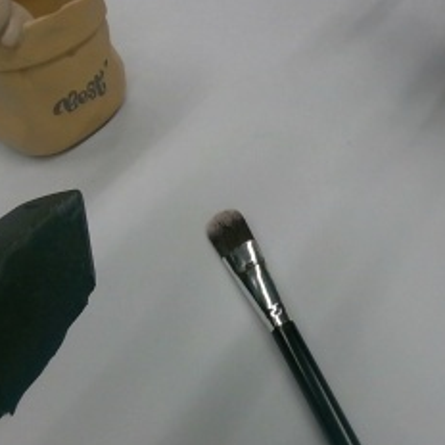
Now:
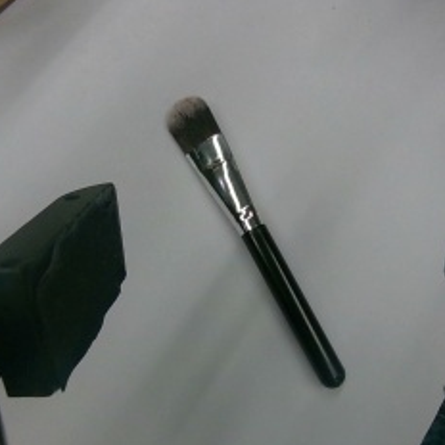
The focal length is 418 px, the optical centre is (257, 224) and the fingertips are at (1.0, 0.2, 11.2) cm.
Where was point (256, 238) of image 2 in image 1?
[285, 333]
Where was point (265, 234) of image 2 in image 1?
[294, 331]
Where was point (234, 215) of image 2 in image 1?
[265, 311]
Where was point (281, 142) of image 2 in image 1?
[307, 248]
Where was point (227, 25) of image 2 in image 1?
[260, 155]
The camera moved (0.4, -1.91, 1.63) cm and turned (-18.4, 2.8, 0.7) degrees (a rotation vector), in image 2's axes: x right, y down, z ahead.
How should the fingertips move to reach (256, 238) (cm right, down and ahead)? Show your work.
In image 1: (285, 333)
Lens distortion: small
Without the rotation = (285, 333) rotated by (18.4, -2.8, -0.7) degrees = (264, 196)
Parallax in y = 196 - 238 = -42 px
Pixels from centre = 196 - 224 = -28 px
Depth = (focal length · move down - pixels from centre · move ahead) / parallax = (418 · (-1.91) - (-28) · 1.63) / (-42) = (-798.38 - (-45.64)) / (-42) = -752.74 / (-42) = 17.9 cm
Right of the camera = (x - centre x) · depth / focal length = (256 - 257) · 17.9 / 418 = 0.0 cm
Down from the camera = (y - centre y) · depth / focal length = (238 - 224) · 17.9 / 418 = 0.6 cm
Offset = (right, down, depth) - fingertips = (0.0, 0.6, 17.9) - (1.0, 0.2, 11.2) = (-1.0, 0.4, 6.7) cm
Between the fingers? no
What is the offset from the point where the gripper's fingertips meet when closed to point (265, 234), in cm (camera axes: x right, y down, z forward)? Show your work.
In image 1: (294, 331)
Lens distortion: small
Without the rotation = (294, 331) rotated by (18.4, -2.8, -0.7) degrees = (273, 194)
Parallax in y = 194 - 234 = -40 px
Pixels from centre = 194 - 224 = -30 px
Depth = (focal length · move down - pixels from centre · move ahead) / parallax = (418 · (-1.91) - (-30) · 1.63) / (-40) = (-798.38 - (-48.9)) / (-40) = -749.48 / (-40) = 18.7 cm
Right of the camera = (x - centre x) · depth / focal length = (265 - 257) · 18.7 / 418 = 0.4 cm
Down from the camera = (y - centre y) · depth / focal length = (234 - 224) · 18.7 / 418 = 0.4 cm
Offset = (right, down, depth) - fingertips = (0.4, 0.4, 18.7) - (1.0, 0.2, 11.2) = (-0.6, 0.2, 7.5) cm
Between the fingers? no
